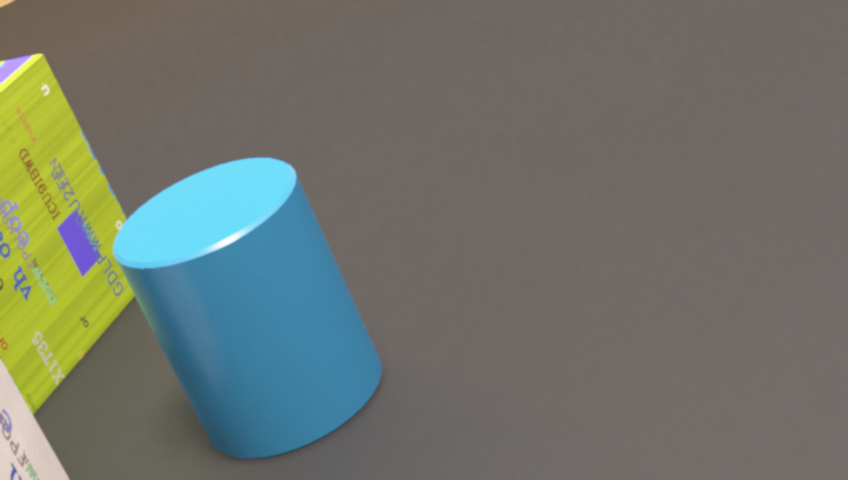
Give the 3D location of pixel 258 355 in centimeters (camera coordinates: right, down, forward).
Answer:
(-4.7, 3.3, 49.8)

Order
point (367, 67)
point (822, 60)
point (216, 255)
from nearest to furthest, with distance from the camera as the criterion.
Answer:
point (216, 255)
point (822, 60)
point (367, 67)

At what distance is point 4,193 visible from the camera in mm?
592

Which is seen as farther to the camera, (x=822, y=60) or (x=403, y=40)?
(x=403, y=40)

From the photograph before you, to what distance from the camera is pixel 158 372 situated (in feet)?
1.93

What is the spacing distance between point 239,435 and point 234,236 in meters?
0.07

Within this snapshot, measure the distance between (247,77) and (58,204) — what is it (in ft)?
0.69

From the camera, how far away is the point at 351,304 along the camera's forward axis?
0.52 metres

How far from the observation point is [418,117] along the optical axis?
0.69 m

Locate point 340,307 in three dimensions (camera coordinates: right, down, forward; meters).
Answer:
(-0.024, 0.020, 0.513)

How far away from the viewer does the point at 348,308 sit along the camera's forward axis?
51.8cm

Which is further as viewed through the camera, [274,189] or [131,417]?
[131,417]

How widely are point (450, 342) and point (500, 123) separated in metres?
0.15

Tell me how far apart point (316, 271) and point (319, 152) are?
0.664 ft

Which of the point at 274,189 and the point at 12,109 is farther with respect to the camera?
the point at 12,109

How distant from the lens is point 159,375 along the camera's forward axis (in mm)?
586

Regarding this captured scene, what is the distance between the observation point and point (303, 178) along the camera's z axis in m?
0.68

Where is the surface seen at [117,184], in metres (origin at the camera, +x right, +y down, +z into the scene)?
(-0.132, -0.024, 0.751)

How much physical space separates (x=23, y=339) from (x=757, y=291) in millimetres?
250

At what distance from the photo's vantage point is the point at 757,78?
615mm

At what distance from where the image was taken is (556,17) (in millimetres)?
733

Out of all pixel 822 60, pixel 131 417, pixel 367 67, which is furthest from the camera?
pixel 367 67
